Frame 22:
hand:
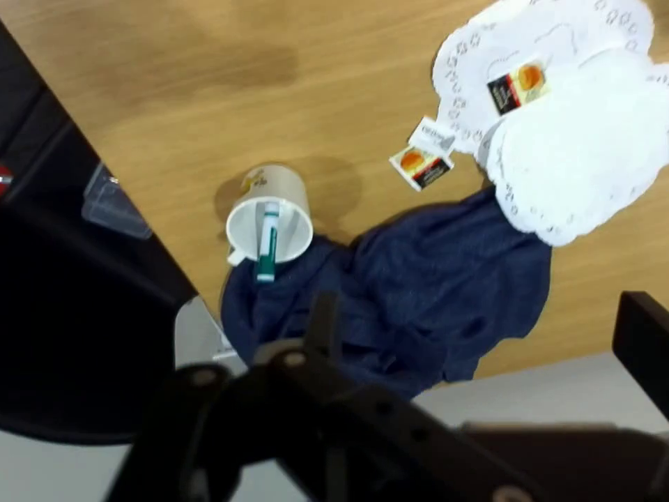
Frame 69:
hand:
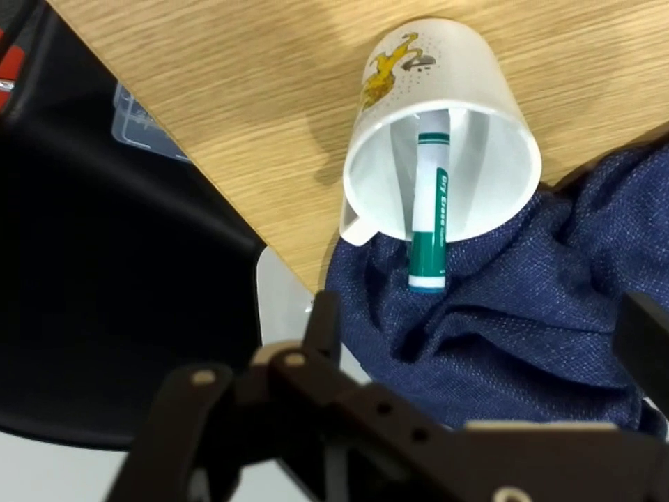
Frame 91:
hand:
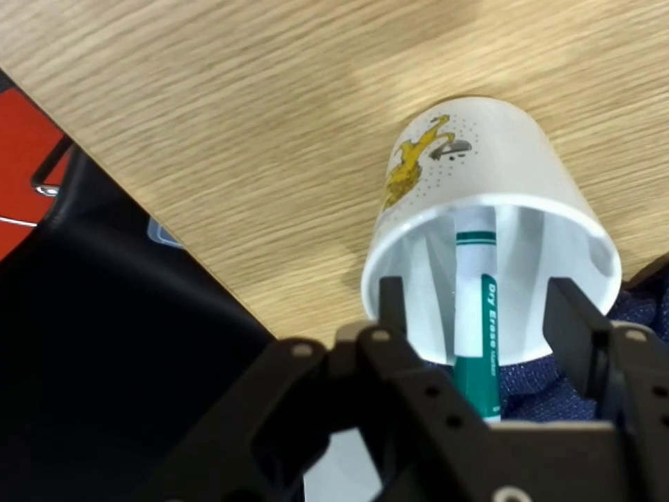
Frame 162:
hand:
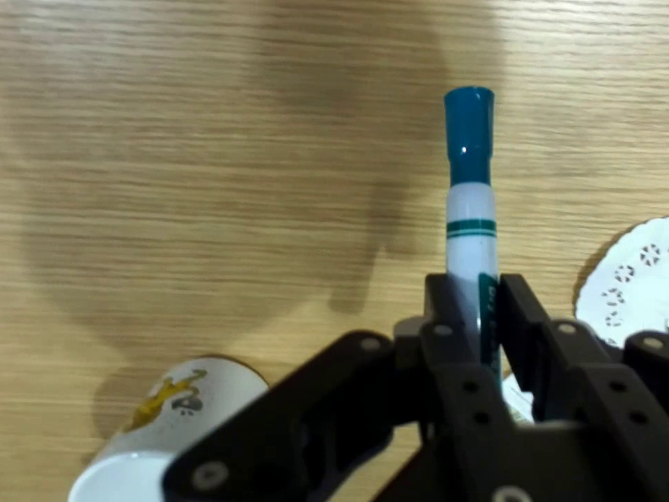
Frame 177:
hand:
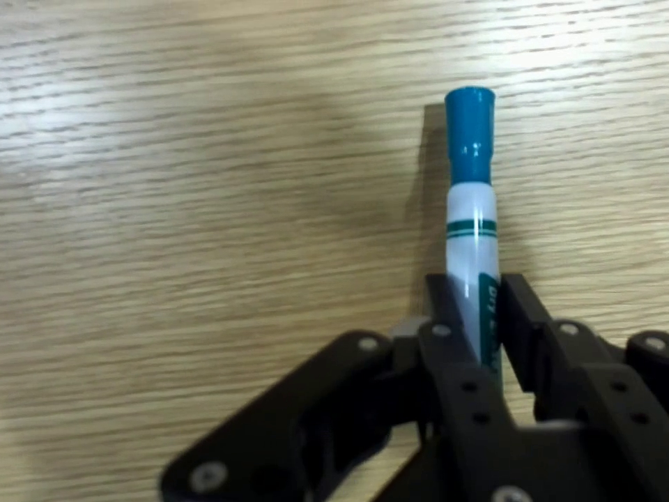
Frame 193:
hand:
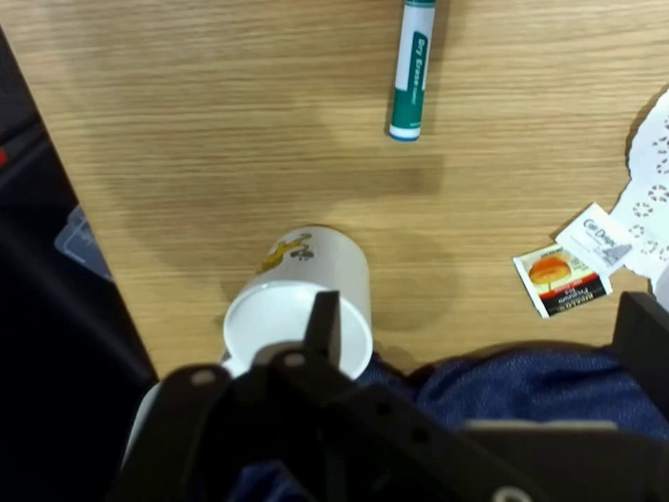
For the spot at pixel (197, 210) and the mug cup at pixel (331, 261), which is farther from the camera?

spot at pixel (197, 210)

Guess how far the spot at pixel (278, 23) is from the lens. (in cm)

31.1

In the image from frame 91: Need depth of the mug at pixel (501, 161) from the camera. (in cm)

17.4

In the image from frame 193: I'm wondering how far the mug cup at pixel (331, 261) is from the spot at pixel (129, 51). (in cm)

18.2

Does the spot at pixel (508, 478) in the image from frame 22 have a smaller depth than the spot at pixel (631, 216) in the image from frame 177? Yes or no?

Yes

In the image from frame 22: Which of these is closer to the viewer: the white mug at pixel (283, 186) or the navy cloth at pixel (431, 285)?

white mug

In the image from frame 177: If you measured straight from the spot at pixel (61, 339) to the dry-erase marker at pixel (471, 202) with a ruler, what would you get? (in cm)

18.0

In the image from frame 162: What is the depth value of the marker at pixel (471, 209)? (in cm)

17.0

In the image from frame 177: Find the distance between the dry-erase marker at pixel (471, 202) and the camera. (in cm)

16.9

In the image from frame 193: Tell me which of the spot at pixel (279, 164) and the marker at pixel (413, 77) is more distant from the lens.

spot at pixel (279, 164)

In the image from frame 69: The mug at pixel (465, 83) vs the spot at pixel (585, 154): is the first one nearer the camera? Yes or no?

Yes

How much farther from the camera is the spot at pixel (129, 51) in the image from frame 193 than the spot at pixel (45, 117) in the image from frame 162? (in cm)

6.0

